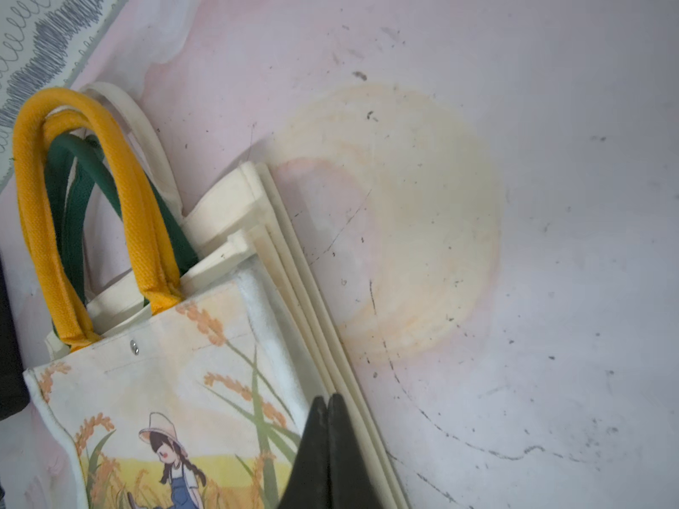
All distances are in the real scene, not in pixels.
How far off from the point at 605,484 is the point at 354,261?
0.463ft

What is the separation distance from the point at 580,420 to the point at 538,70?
0.142m

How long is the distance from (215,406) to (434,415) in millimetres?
127

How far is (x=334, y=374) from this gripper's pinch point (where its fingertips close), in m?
0.070

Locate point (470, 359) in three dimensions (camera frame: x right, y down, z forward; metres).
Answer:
(0.064, 0.048, 0.146)

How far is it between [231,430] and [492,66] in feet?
0.750

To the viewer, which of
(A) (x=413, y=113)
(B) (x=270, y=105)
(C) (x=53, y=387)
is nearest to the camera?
(A) (x=413, y=113)

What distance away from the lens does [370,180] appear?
161mm

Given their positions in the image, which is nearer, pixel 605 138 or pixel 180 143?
pixel 605 138

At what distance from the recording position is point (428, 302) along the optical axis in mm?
153

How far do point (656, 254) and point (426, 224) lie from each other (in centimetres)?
8.5

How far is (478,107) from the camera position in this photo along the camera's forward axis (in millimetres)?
137

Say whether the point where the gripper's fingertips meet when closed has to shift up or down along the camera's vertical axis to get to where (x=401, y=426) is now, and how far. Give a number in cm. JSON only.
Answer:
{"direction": "down", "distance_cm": 4.1}

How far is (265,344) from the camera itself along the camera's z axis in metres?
0.143

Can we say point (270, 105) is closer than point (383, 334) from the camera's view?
No

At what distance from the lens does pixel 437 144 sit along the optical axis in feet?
0.477

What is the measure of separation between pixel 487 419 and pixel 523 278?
6.7 cm

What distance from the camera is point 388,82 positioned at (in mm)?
153

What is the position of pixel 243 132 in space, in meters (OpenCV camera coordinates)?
(-0.067, -0.079, 0.194)

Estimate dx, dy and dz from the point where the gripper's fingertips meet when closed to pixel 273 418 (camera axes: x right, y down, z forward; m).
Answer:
(-0.031, 0.034, 0.058)

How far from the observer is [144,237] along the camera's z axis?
161 mm

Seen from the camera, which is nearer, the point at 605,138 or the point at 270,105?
the point at 605,138

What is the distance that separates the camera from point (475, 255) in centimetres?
14.2

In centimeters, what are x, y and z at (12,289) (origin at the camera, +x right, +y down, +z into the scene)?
(-48.0, 4.9, 39.0)

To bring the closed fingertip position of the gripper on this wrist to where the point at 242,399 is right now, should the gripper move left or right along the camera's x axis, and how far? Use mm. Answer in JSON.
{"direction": "left", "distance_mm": 51}

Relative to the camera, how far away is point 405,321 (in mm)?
158

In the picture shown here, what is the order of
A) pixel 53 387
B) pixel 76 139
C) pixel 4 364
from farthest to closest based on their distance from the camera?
1. pixel 4 364
2. pixel 53 387
3. pixel 76 139
